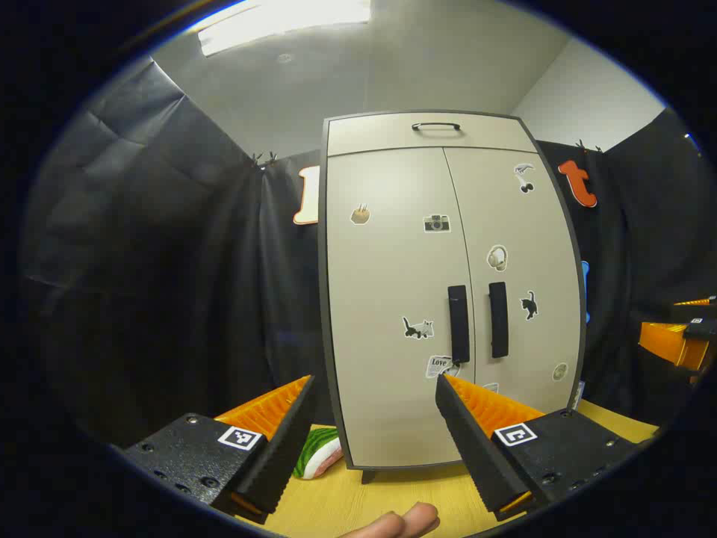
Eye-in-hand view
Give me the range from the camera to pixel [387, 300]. ~395 millimetres
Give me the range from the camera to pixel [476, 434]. ~66 millimetres
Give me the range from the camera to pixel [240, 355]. ~727 millimetres
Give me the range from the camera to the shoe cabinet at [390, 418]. ~362 millimetres
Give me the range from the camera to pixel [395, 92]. ~1490 millimetres
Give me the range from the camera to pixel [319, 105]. ~1622 millimetres
